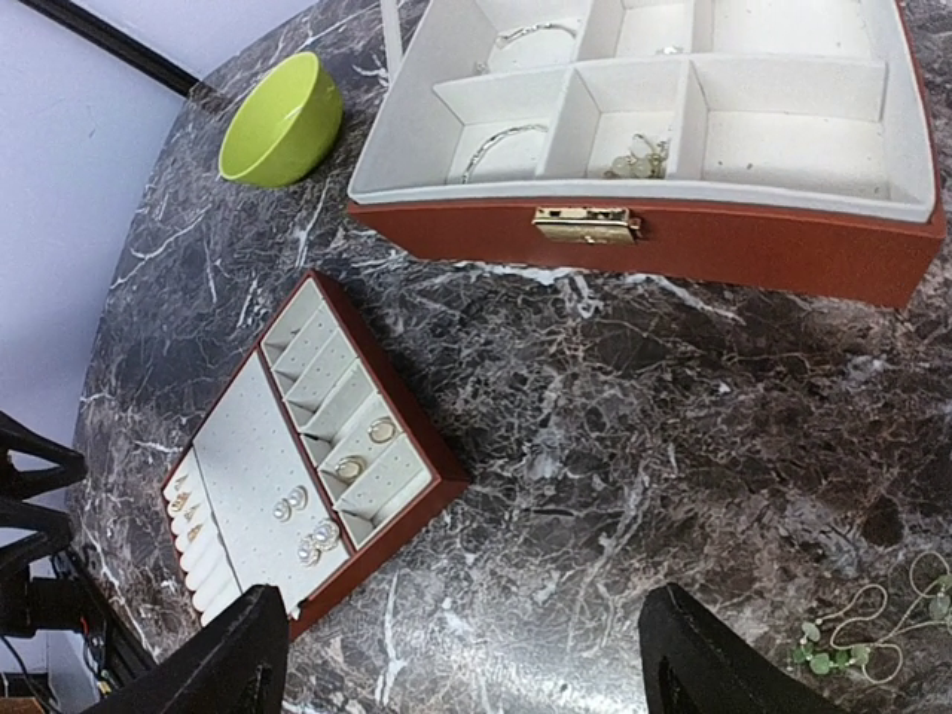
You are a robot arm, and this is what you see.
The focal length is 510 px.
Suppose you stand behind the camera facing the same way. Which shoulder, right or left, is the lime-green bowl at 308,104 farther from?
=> right
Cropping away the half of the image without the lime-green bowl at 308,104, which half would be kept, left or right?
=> left
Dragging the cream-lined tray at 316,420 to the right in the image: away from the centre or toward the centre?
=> toward the centre
